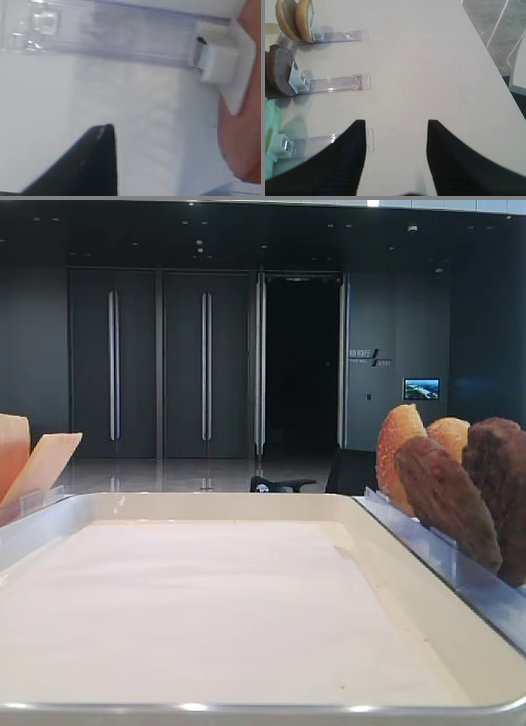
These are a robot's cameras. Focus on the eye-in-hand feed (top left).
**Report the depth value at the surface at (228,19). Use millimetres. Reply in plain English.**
The camera is separated from the surface at (228,19) by 270 mm.

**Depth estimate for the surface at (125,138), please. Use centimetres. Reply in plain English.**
In camera coordinates, the surface at (125,138) has a depth of 30.1 cm.

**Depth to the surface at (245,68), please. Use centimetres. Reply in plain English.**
In this image, the depth of the surface at (245,68) is roughly 22.1 cm.

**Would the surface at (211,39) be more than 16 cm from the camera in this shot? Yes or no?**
Yes.

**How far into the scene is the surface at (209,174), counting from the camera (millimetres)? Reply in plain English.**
The z-distance from the camera to the surface at (209,174) is 314 mm.

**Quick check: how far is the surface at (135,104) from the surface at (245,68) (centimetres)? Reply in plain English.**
From the surface at (135,104) to the surface at (245,68) it is 8.9 cm.

